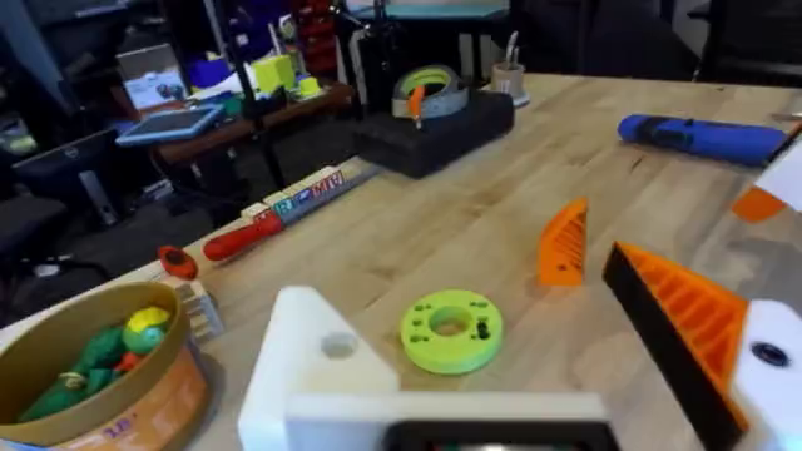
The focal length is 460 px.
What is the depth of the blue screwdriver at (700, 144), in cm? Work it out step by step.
Physical size ≈ 4.6 cm
Endpoints: (699, 157), (702, 121)
Apparent size = √((702 − 699)² + (157 − 121)²) = 36 px
Depth = focal length × physical size / apparent size = 460 × 4.6 / 36 = 58.8 cm
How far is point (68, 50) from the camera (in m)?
3.06
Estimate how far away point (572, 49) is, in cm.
178.9
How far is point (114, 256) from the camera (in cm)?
245.4
